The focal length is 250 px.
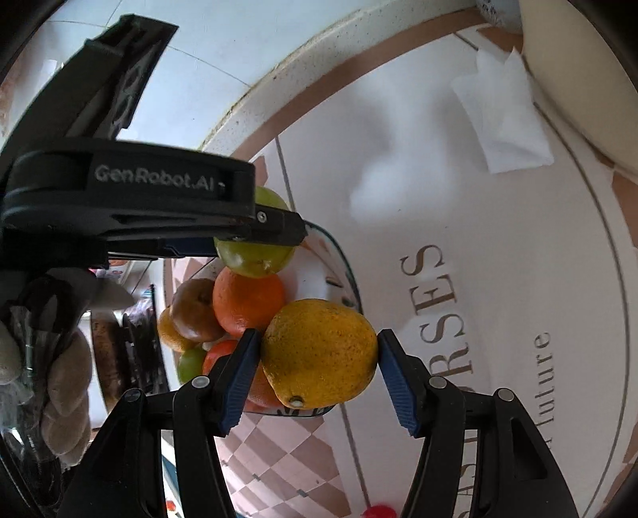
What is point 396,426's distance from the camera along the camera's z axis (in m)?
0.144

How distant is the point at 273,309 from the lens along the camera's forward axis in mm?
175

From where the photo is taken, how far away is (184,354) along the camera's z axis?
0.763 ft

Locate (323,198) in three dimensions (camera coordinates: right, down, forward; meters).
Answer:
(0.005, -0.059, 0.195)

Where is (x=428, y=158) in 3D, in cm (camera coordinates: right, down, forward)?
(7.6, -7.7, 14.3)

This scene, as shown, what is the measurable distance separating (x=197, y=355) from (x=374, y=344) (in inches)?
8.09

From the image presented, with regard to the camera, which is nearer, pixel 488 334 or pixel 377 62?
pixel 488 334

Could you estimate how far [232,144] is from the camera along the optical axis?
0.873 feet

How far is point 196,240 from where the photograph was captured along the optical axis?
0.144 metres

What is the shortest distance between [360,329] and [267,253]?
2.77 inches

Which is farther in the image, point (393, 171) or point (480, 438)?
point (393, 171)

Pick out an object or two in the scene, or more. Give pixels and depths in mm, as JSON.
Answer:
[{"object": "yellow-orange citrus fruit", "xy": [319, 355], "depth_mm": 88}, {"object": "green fruit", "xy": [255, 255], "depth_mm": 138}]

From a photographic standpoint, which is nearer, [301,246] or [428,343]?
[428,343]

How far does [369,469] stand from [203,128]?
15.37 inches

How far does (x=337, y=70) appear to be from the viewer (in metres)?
0.192

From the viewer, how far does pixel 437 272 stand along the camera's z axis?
13.9 cm

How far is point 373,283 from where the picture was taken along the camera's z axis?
6.51 inches

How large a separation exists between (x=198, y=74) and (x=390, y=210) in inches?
9.04
